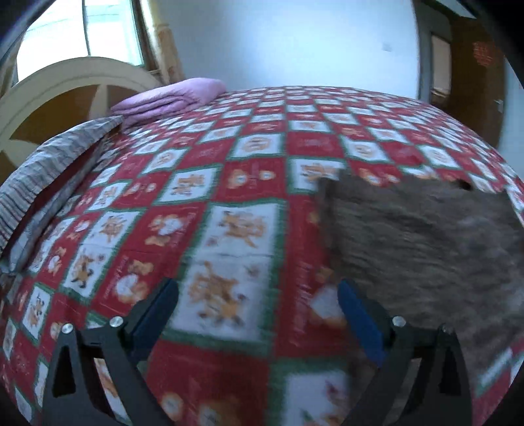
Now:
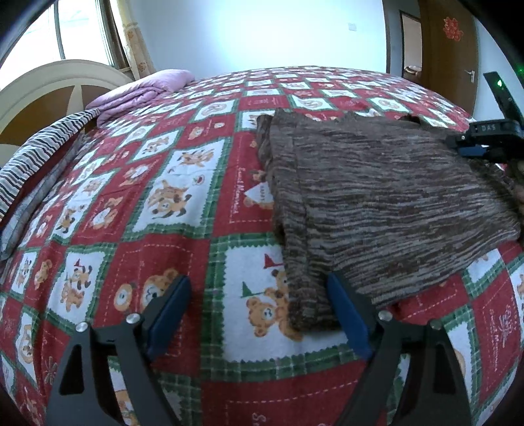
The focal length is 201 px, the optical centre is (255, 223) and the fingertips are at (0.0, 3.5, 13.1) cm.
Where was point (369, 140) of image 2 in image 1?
[435, 229]
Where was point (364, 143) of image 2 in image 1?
[429, 233]
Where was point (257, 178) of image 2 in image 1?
[323, 280]
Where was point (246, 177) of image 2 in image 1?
[309, 278]
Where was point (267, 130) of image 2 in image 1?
[331, 205]
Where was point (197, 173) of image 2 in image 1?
[249, 259]
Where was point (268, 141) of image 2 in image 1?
[334, 223]
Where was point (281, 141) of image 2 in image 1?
[350, 230]
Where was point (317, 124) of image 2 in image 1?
[384, 200]
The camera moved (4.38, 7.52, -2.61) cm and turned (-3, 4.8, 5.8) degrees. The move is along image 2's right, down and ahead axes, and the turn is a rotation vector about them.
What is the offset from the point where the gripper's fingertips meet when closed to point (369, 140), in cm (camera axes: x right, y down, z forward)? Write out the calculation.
Same point in image 1: (435, 229)
Lens distortion: too large to triangulate
Depth by eye: about 19.3 cm
Right of the camera: about 13.3 cm
Down from the camera: about -9.8 cm
From the fingertips = (right, down, depth) - fingertips = (13.3, -9.8, 19.3) - (0.0, 3.5, 13.1) = (13.3, -13.3, 6.2) cm
Between the fingers? no
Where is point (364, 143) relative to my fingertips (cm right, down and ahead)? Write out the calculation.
Same point in image 1: (429, 233)
Lens distortion: too large to triangulate
Depth by eye: about 19.1 cm
Right of the camera: about 12.3 cm
Down from the camera: about -9.1 cm
From the fingertips = (right, down, depth) - fingertips = (12.3, -9.1, 19.1) - (0.0, 3.5, 13.1) = (12.3, -12.6, 6.0) cm
Between the fingers? no
